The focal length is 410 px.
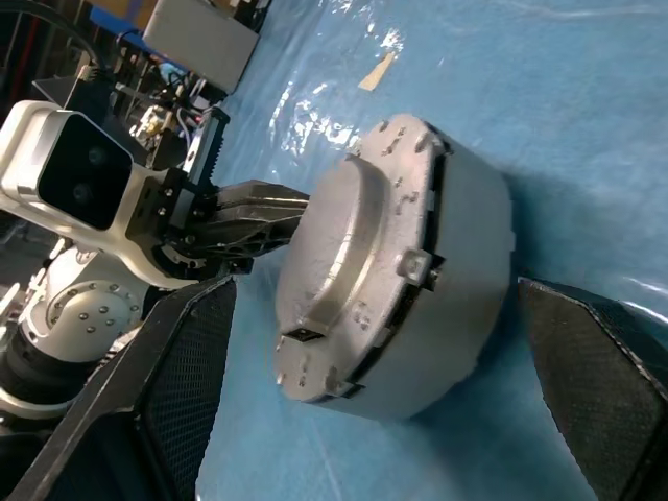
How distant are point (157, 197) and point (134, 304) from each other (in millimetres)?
99

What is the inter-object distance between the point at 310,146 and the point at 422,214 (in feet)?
0.71

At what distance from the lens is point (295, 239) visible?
135mm

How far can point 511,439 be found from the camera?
100 mm

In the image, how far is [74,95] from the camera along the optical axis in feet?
0.56

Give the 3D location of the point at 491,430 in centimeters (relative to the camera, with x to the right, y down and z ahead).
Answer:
(4.1, 4.6, 10.5)

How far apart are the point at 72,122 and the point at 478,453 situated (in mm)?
176

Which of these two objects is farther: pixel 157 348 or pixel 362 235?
pixel 362 235

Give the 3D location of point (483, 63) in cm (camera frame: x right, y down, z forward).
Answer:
(6.2, -7.7, 16.5)

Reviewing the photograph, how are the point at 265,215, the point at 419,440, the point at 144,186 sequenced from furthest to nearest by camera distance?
the point at 144,186
the point at 265,215
the point at 419,440

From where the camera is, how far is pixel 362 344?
0.309 ft

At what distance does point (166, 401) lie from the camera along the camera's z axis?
63 millimetres

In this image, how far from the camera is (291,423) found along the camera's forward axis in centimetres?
18.4

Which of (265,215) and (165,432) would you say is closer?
(165,432)

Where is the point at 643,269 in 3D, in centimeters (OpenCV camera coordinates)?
(7.0, 0.4, 9.1)

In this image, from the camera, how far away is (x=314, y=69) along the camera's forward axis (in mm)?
363

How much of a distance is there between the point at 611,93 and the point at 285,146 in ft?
0.88

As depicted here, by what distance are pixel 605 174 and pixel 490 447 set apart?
0.250 feet

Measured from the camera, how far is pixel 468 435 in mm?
110

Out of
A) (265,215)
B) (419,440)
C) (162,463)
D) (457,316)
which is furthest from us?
(265,215)

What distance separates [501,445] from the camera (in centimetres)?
10.2

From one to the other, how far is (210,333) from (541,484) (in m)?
0.08

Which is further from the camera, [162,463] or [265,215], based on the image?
[265,215]
